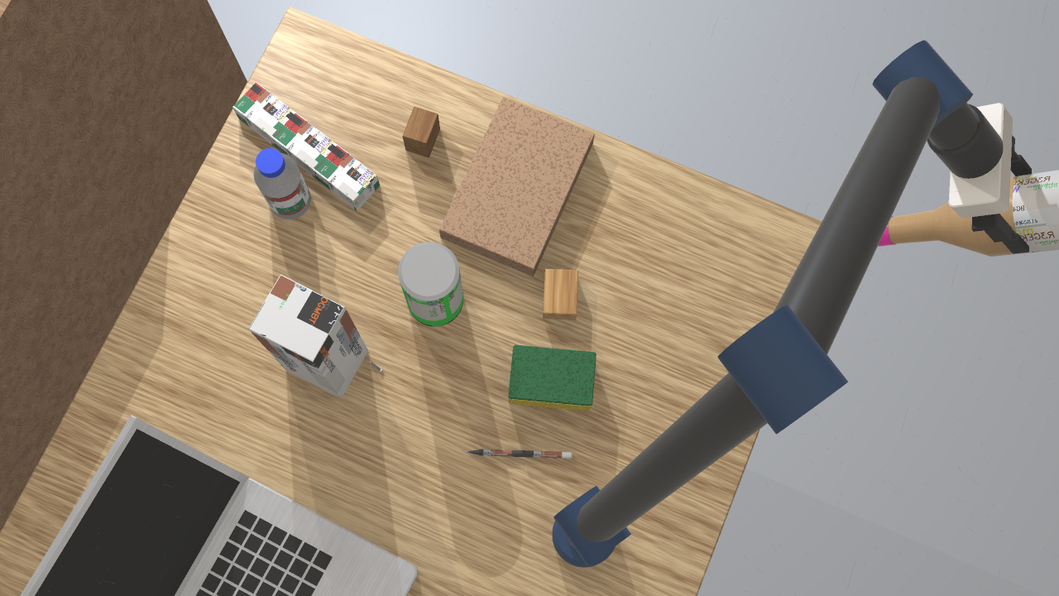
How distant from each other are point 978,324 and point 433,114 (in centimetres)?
131.1

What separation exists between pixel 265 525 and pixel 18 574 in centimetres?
27.5

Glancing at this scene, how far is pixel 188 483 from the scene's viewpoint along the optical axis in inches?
46.57

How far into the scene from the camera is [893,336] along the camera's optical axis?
217.1cm

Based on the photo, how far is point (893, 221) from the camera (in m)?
1.186

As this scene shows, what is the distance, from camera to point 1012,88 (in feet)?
7.595

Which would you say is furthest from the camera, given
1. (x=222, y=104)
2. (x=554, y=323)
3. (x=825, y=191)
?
(x=825, y=191)

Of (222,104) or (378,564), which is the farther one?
(222,104)

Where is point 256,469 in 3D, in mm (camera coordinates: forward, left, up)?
(1277, 307, -193)

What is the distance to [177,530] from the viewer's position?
1.191m

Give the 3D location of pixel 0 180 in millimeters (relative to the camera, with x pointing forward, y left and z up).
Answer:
(1259, 588, 131)

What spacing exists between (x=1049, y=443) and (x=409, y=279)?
145.5cm

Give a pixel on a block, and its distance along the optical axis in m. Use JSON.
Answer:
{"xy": [560, 294], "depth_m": 1.311}

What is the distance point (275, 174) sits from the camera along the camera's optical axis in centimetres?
125.0

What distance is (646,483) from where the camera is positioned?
0.905m

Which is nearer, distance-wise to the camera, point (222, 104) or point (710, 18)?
point (222, 104)

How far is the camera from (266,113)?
1356 mm

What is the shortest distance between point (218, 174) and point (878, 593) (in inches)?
54.57
